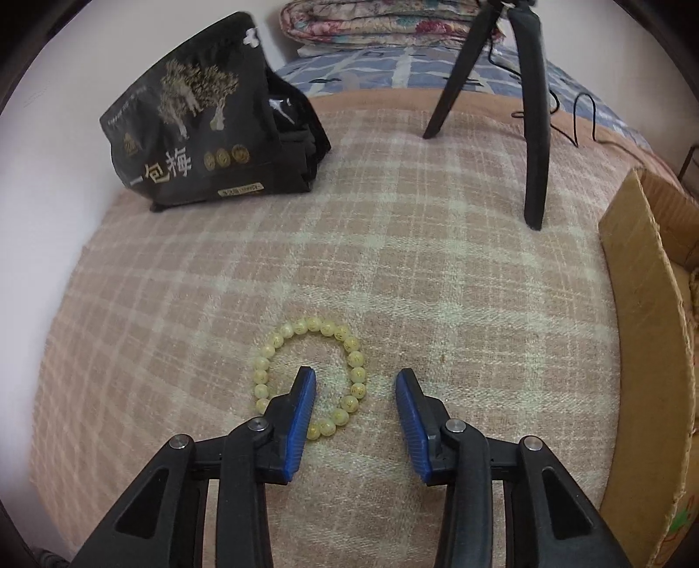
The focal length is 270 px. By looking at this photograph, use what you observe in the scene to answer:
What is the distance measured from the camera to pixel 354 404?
11.4 cm

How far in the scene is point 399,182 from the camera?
18.0 centimetres

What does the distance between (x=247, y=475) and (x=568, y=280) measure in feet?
0.582

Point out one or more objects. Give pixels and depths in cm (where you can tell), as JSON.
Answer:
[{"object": "pink plaid bed blanket", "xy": [437, 245], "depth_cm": 14.7}, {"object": "cardboard box", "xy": [642, 333]}, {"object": "yellow bead bracelet", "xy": [354, 357]}, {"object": "black snack bag", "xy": [196, 130], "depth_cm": 15.5}]

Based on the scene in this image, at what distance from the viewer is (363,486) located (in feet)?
0.319

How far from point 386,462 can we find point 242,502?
73 mm

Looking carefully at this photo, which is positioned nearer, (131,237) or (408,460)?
(408,460)

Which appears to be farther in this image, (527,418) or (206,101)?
(206,101)

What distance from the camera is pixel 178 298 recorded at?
16.9cm

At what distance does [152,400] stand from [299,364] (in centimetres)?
11.3

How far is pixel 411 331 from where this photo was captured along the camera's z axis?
12.8 centimetres

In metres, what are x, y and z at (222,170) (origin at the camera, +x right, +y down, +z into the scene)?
(-0.105, -0.107, 0.180)

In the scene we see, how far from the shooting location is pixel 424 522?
3.28 inches

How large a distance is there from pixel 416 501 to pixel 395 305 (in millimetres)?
96

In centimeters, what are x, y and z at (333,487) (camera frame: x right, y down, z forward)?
(-0.8, 8.1, 9.9)

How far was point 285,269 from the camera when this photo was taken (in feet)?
0.525

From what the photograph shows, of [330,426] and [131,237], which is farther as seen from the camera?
[131,237]

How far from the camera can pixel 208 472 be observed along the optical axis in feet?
0.198
